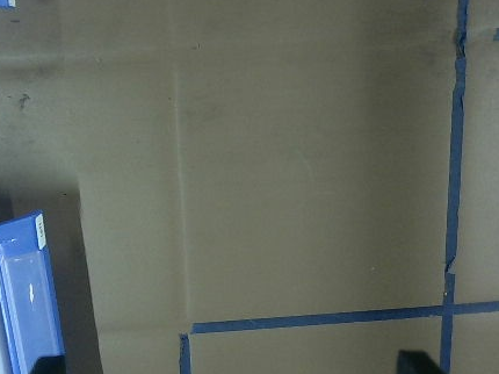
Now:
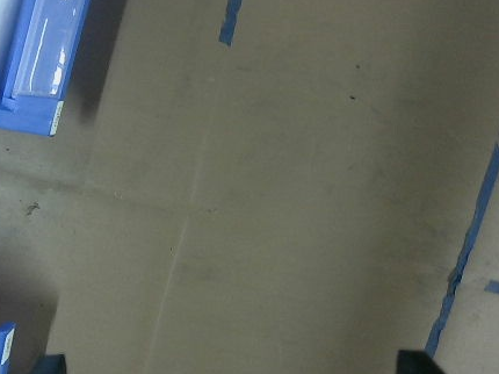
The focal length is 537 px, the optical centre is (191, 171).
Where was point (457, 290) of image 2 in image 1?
[467, 50]
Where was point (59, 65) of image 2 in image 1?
out of view
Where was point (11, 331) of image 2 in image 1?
[38, 216]
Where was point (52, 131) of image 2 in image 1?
[11, 3]
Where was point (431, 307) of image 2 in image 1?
[445, 76]
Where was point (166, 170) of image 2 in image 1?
[138, 19]
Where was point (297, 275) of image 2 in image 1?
[302, 85]
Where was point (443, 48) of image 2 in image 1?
out of view
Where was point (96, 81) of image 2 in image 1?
out of view
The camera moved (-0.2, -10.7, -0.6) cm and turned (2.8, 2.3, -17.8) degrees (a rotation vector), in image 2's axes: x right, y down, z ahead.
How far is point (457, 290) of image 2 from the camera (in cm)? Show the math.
In image 1: (467, 50)
Lens distortion: small
With the camera's turn undone = (467, 50) rotated by (-2.8, -2.3, 17.8) degrees = (458, 163)
Parallax in y = 163 − 290 = -127 px
Pixels from centre = 163 − 171 = -8 px
Depth = (focal length × move down − pixels from centre × move ahead) / parallax = (537 × (-10.7) − (-8) × (-0.6)) / (-127) = (-5745.9 − 4.8) / (-127) = -5750.7 / (-127) = 45.3 cm
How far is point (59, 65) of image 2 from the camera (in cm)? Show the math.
In image 1: out of view, so can't triangulate
Depth by eye ≈ 35.9 cm
